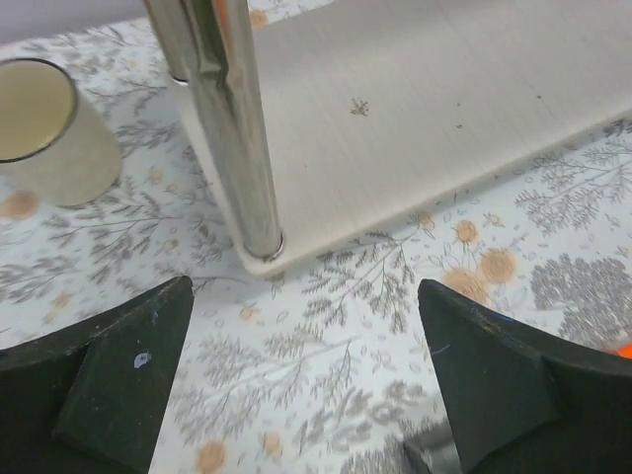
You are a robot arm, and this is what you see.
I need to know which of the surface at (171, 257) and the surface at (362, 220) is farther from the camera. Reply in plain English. Of the pair the surface at (171, 257) and the surface at (362, 220), the one farther out is the surface at (171, 257).
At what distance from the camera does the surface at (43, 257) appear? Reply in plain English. The surface at (43, 257) appears at a camera distance of 33 cm.
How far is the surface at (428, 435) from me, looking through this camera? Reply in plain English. The surface at (428, 435) is at a depth of 27 cm.
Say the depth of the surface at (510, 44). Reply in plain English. The image puts the surface at (510, 44) at a depth of 32 cm.
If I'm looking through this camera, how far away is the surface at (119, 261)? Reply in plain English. Measured from the camera, the surface at (119, 261) is 33 cm away.
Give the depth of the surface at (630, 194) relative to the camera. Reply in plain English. The distance between the lens and the surface at (630, 194) is 35 cm.
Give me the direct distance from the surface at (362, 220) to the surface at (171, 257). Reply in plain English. The surface at (171, 257) lies at a distance from the surface at (362, 220) of about 17 cm.
